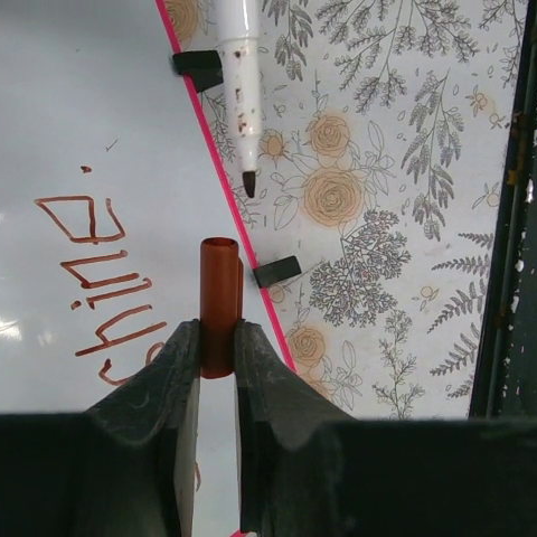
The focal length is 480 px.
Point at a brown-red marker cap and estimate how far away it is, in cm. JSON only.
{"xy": [220, 293], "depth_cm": 13.5}
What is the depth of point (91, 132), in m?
0.27
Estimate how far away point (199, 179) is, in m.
0.30
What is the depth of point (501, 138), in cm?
30.8
